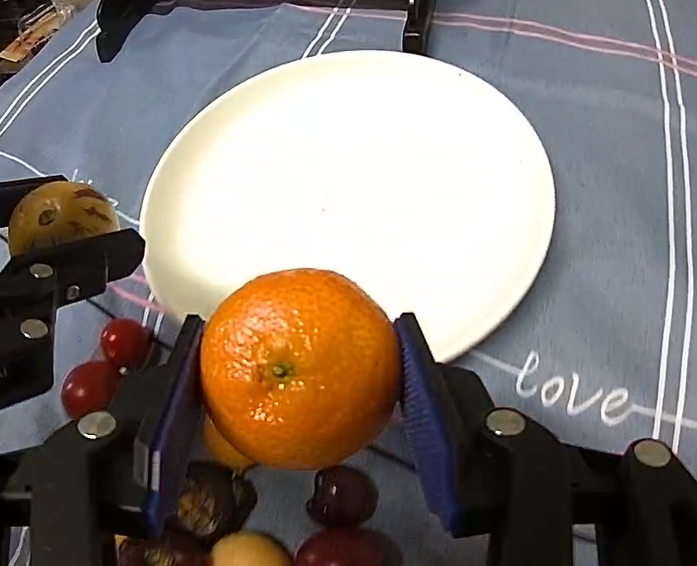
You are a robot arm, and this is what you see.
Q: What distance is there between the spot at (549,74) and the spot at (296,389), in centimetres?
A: Estimated: 34.8 centimetres.
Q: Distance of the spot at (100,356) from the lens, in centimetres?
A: 28.2 centimetres, roughly.
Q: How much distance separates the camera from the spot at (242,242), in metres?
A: Roughly 0.318 metres from the viewpoint.
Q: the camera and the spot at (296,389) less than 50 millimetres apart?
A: No
